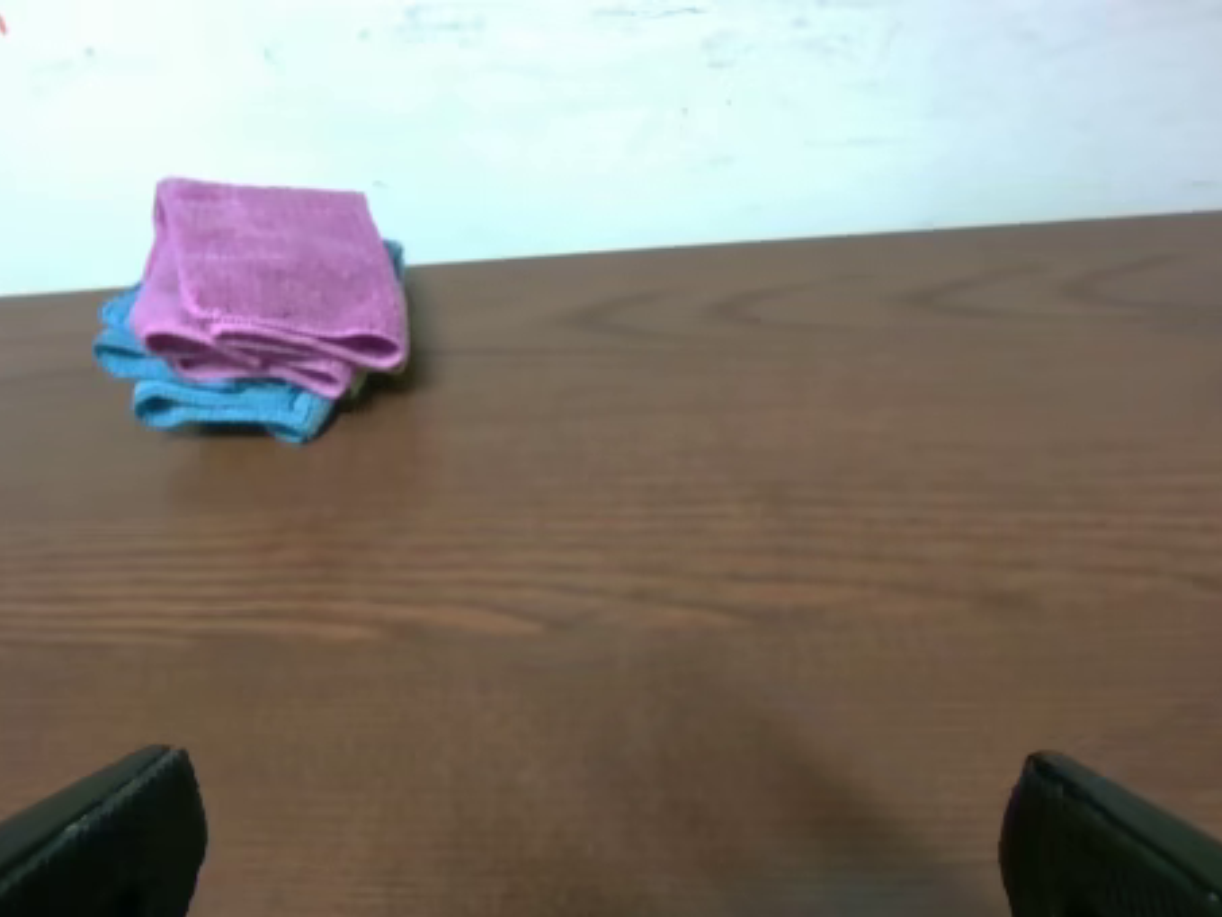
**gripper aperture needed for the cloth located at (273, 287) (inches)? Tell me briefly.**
Best guess: 4.7 in.

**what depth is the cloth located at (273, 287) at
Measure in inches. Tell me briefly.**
That's 16.1 in.

